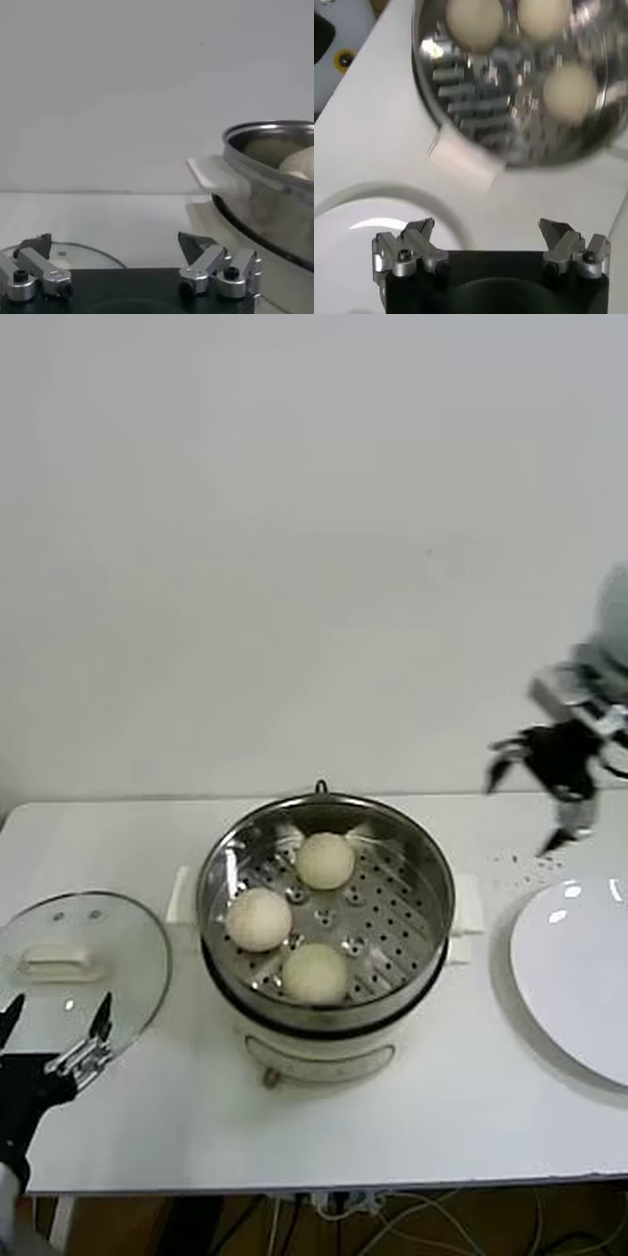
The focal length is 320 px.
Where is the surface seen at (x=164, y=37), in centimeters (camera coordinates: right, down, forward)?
(1.2, -23.2, 63.3)

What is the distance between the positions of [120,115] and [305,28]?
39.0 cm

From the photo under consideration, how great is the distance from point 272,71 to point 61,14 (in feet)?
1.425

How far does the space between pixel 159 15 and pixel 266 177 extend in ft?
1.446

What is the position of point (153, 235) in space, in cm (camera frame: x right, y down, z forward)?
(-0.9, 13.9, 57.0)

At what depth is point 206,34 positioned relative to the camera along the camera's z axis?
645 millimetres

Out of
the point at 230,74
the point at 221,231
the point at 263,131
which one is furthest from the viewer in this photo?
the point at 230,74

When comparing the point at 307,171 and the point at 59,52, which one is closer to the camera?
the point at 307,171

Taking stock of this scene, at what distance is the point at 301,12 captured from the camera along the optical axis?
65.2 cm

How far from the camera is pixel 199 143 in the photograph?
71.7 cm

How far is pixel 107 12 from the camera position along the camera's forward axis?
1.970 feet

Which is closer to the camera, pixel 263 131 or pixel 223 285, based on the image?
pixel 223 285

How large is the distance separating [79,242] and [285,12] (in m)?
0.569

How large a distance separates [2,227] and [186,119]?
426mm

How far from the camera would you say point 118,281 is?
0.169 meters

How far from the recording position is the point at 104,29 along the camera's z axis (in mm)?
609

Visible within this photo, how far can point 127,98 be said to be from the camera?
65.9cm

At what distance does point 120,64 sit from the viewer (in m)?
0.635

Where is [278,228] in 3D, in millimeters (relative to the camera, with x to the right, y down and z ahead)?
(103, 62, 295)

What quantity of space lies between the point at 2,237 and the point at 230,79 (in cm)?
53.4

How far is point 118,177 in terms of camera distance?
0.709 metres

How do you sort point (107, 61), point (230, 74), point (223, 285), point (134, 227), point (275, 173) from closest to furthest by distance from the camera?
point (223, 285) < point (275, 173) < point (134, 227) < point (107, 61) < point (230, 74)

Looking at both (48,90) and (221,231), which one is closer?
(221,231)
